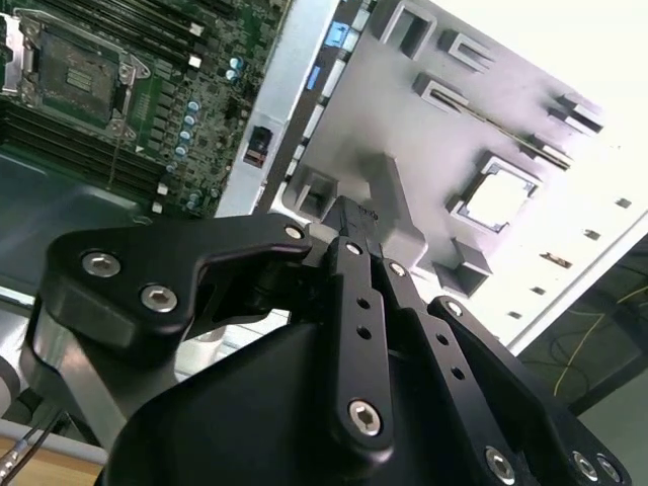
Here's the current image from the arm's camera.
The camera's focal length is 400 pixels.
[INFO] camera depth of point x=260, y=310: 113 millimeters.
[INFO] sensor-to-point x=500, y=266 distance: 423 millimeters.
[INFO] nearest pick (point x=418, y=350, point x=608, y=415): Point x=418, y=350.
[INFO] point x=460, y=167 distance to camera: 360 millimeters.
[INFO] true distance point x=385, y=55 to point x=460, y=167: 119 millimeters.
